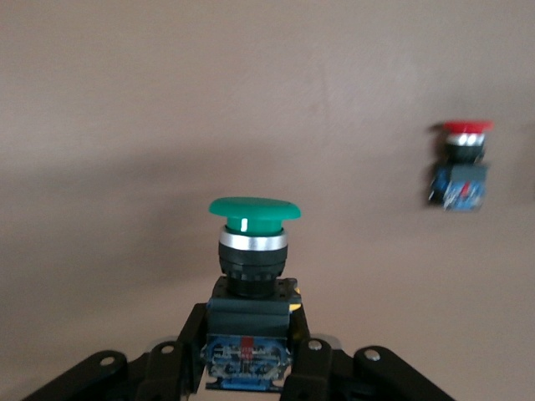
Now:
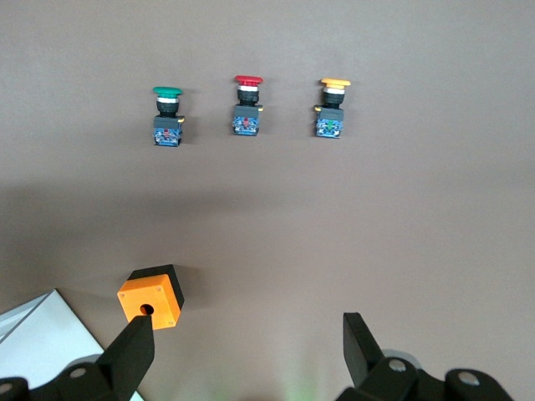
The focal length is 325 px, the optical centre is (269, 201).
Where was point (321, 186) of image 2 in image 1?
out of view
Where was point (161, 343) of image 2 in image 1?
out of view
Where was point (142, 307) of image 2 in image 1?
out of view
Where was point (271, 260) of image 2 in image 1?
[469, 380]
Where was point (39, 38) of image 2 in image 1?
[142, 92]
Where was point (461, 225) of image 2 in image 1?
out of view
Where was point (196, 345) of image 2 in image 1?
out of view
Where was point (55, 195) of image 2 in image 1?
[152, 321]
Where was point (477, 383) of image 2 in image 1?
on the gripper
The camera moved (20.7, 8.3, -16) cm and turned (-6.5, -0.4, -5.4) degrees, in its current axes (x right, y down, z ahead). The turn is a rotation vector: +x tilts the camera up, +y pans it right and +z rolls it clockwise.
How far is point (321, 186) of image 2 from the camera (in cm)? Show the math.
Match in image 1: out of view, so can't triangulate
Estimated depth ≈ 49.8 cm
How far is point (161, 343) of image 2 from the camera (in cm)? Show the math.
Match in image 1: out of view, so can't triangulate
Estimated depth ≈ 59.5 cm
